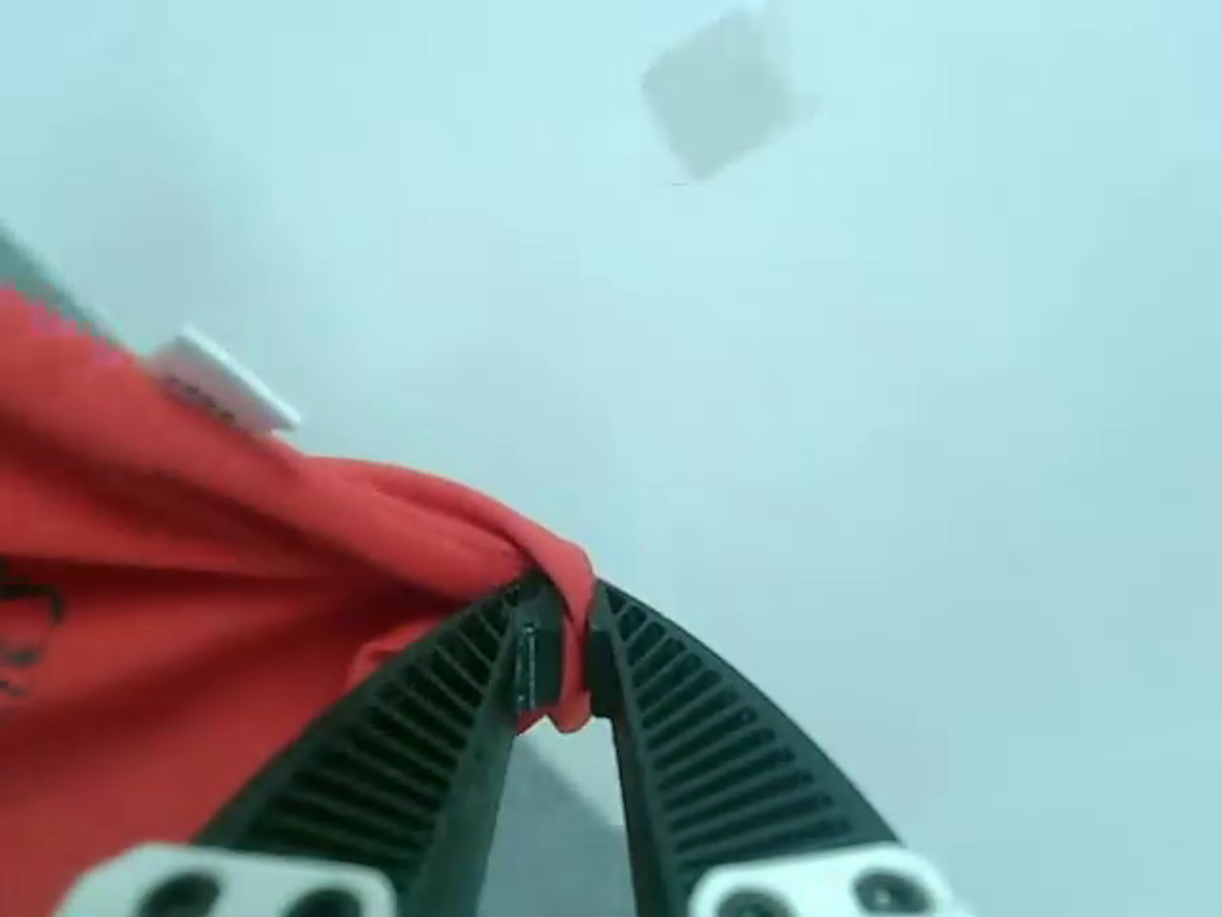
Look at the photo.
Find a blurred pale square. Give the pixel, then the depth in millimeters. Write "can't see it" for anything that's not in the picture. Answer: (728,86), 423 millimeters
